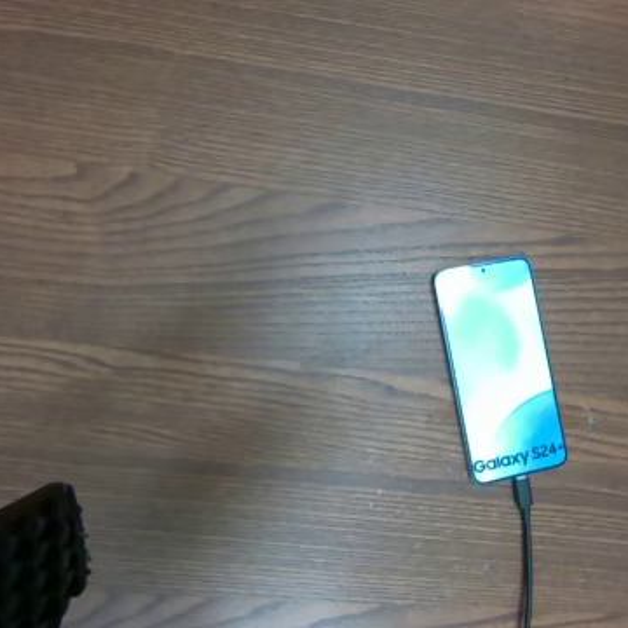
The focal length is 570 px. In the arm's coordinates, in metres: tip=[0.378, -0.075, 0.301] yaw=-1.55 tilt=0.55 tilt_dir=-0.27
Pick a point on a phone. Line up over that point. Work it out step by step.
Phone: pixel (499, 365)
Going straight down, the gripper lands at: (279, 393)
Offset right in the picture ≈ 0.158 m
Offset up in the picture ≈ 0.022 m
Picture right, in the arm's axes = (cos(yaw), sin(yaw)) = (cos(-1.55), sin(-1.55)) = (0.021, -1.000)
Picture up, in the arm's axes = (-sin(yaw), cos(yaw)) = (1.000, 0.021)
Move = offset right · picture right + offset up · picture up = 0.158 · (0.021, -1.000) + 0.022 · (1.000, 0.021) = (0.025, -0.158) m
Goal = tip + move = (0.378, -0.075) + (0.025, -0.158) = (0.403, -0.233) m
Length of the move = √(0.025² + (-0.158)²) = 0.160 m
Lined up before moving (within 0.02 m)? 0.160 ≥ 0.02, so no
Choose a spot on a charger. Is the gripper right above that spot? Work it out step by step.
Charger: pixel (524, 534)
Going straight down, the gripper lands at: (279, 393)
Offset right in the picture ≈ 0.181 m
Offset up in the picture ≈ -0.104 m
Picture right, in the arm's axes = (cos(yaw), sin(yaw)) = (cos(-1.55), sin(-1.55)) = (0.021, -1.000)
Picture up, in the arm's axes = (-sin(yaw), cos(yaw)) = (1.000, 0.021)
Move = offset right · picture right + offset up · picture up = 0.181 · (0.021, -1.000) + (-0.104) · (1.000, 0.021) = (-0.100, -0.183) m
Goal = tip + move = (0.378, -0.075) + (-0.100, -0.183) = (0.278, -0.258) m
Length of the move = √((-0.100)² + (-0.183)²) = 0.209 m
Lined up (within 0.02 m)? 0.209 ≥ 0.02, so no
